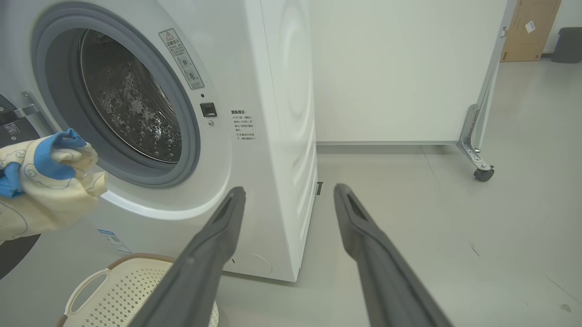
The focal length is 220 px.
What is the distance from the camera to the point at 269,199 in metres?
0.393

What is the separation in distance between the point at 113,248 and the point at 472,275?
1.051 meters

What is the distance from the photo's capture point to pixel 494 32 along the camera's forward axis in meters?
0.647

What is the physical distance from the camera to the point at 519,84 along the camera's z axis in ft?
4.537

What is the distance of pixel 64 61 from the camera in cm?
39.7

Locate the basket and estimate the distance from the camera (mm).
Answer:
[117,290], 516 mm

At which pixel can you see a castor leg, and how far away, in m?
(482,173), 0.764 m

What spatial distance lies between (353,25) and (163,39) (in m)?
0.615

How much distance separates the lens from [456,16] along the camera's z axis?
2.108 feet

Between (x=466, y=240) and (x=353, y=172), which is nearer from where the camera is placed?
(x=466, y=240)

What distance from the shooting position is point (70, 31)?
34.3 centimetres

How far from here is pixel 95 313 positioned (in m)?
0.472

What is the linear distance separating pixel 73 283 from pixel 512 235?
4.243 feet

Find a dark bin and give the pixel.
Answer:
(569, 43)

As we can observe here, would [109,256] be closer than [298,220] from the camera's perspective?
No

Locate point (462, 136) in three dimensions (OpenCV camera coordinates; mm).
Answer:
(677, -97, 854)

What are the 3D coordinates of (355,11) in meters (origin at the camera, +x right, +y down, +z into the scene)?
(0.205, -0.467, 0.683)

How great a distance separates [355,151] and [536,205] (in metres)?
0.628

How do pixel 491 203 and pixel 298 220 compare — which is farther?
pixel 491 203

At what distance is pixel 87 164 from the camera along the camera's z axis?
304mm
